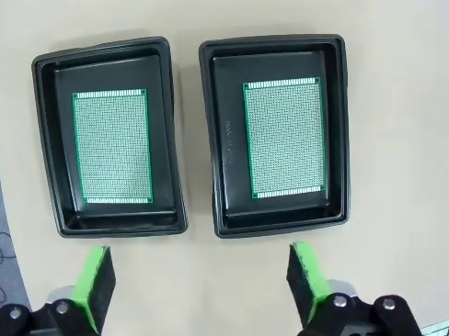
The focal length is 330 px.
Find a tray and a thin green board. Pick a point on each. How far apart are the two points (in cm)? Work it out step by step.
Tray: pixel (259, 200), depth ≈ 34.1 cm
Thin green board: pixel (111, 126), depth ≈ 32.9 cm
Offset across the image ≈ 17.0 cm
Depth offset = 34.1 - 32.9 = 1.2 cm
Total distance = √(offset across the image² + depth offset²) = √(17.0² + 1.2²) = 17.0 cm
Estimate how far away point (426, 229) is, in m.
0.346
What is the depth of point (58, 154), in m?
0.323
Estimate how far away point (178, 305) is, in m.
0.373
